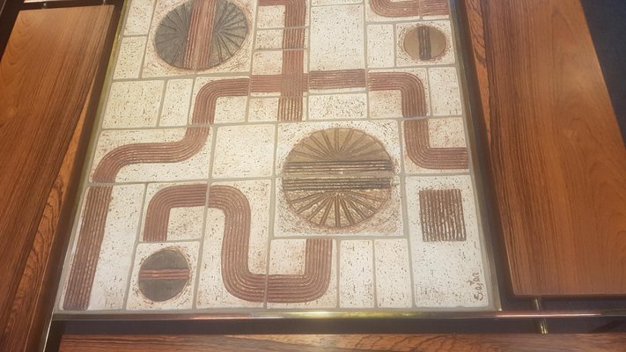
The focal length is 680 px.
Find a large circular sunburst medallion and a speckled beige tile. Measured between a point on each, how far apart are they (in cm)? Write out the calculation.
Large circular sunburst medallion: at (337, 178), depth ~ 85.7 cm
Speckled beige tile: at (446, 259), depth ~ 80.0 cm
Gap in the image plane ~ 15.8 cm
Depth gap = 85.7 - 80.0 = 5.7 cm
Straight-line distance = sqrt(gap in the image plane**2 + depth gap**2) = sqrt(15.8**2 + 5.7**2) = 16.8 cm
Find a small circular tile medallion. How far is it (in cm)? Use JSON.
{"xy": [164, 275], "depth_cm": 81.4}
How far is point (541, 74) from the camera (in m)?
0.888
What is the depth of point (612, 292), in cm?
75.6
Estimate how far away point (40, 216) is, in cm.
84.3
